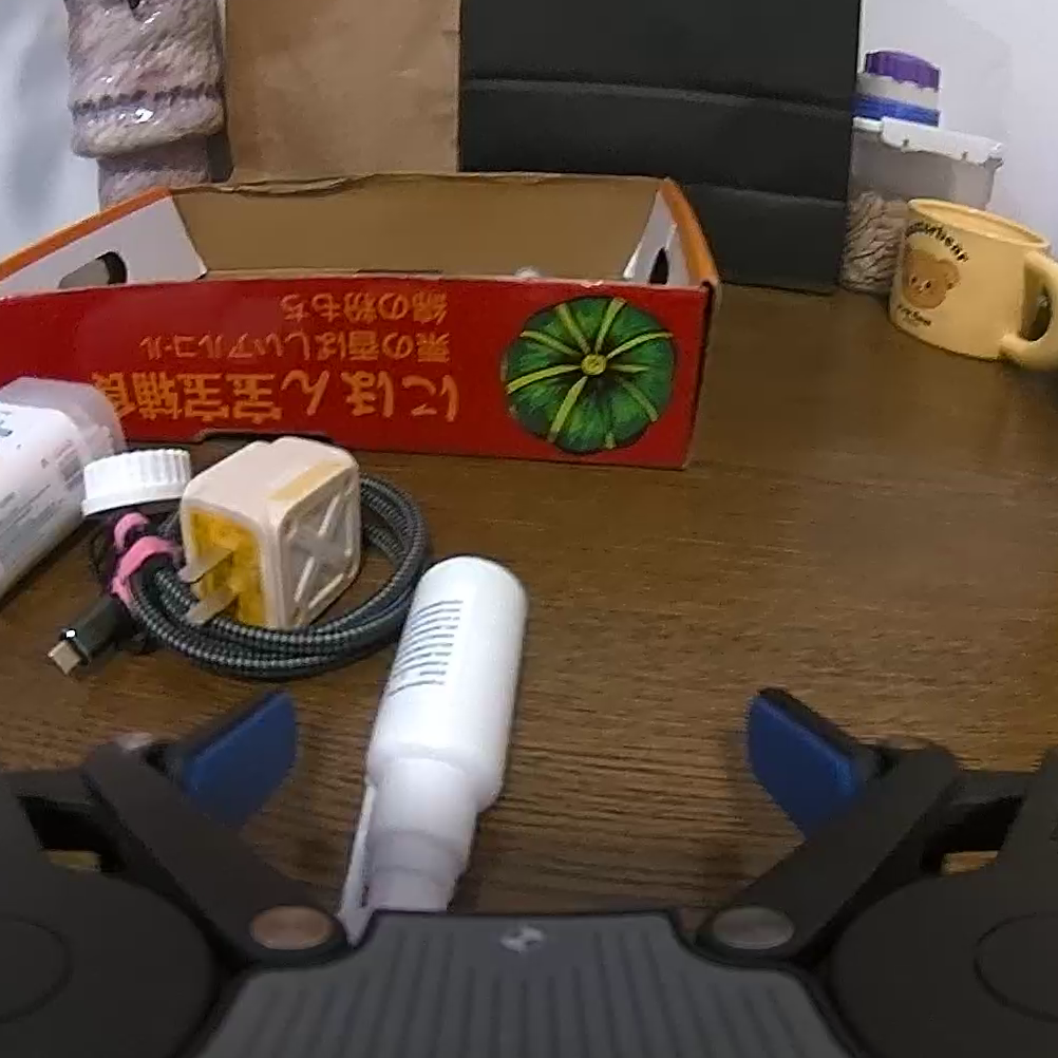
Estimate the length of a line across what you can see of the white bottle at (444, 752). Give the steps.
Actual size ≈ 2.8 cm
Endpoints: (371, 739), (504, 763)
Apparent size = √((504 - 371)² + (763 - 739)²) = 135 px
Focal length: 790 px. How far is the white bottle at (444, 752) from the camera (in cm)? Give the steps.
Distance = focal length × actual size / apparent size = 790 × 2.8 / 135 = 16.4 cm
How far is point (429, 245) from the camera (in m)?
0.481
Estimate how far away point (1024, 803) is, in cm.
6.9
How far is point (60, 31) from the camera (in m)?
0.580
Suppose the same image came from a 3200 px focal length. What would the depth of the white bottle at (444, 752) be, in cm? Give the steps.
Distance = focal length × actual size / apparent size = 3200 × 2.8 / 135 = 66.4 cm
